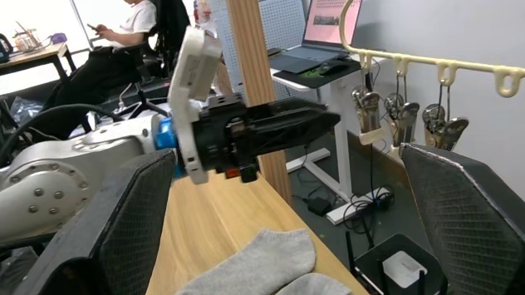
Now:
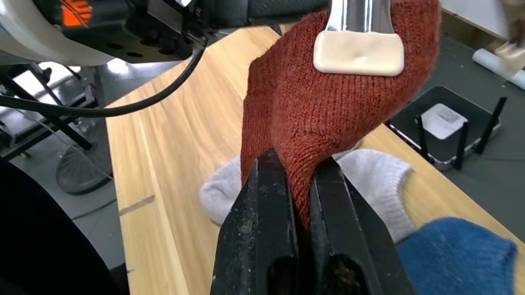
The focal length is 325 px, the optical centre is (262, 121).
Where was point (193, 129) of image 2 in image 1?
[173, 241]
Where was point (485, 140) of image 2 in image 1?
[443, 294]
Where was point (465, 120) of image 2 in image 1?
[424, 269]
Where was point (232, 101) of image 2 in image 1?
[211, 221]
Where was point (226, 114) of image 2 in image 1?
[205, 232]
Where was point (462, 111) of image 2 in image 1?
[422, 261]
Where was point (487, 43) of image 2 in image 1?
hidden
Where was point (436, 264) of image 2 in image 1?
out of view
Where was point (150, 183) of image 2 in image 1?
hidden
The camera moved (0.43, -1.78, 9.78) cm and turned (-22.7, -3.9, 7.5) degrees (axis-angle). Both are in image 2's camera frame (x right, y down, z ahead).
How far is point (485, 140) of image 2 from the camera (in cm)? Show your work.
Match in image 1: (443, 294)
Lens distortion: small
Without the rotation = (443, 294) rotated by (22.7, 3.9, -7.5) degrees = (464, 131)
Disparity in x = 464 − 485 = -21 px
Pixels from centre = 464 − 262 = 202 px
Depth = (focal length × move right − pixels from centre × move ahead) / disparity = (325 × 0.43 − 202 × 9.78) / (-21) = (139.75 − 1975.56) / (-21) = -1835.81 / (-21) = 87.4 cm
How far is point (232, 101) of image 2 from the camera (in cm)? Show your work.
Match in image 1: (211, 221)
Lens distortion: small
Without the rotation = (211, 221) rotated by (22.7, 3.9, -7.5) degrees = (240, 93)
Disparity in x = 240 − 232 = 8 px, too small to triangulate
Depth ≈ 42.9 cm
